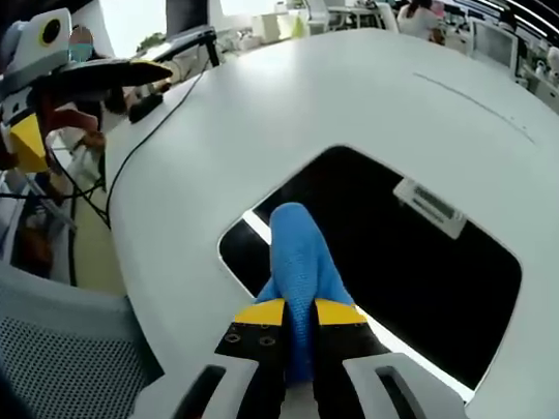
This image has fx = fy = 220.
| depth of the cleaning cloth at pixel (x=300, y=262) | 4.5 inches |
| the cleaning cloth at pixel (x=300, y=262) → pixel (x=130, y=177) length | 11.0 inches |
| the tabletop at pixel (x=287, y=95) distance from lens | 12.0 inches |
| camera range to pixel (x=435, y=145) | 7.8 inches |
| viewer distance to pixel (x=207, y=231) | 7.2 inches |
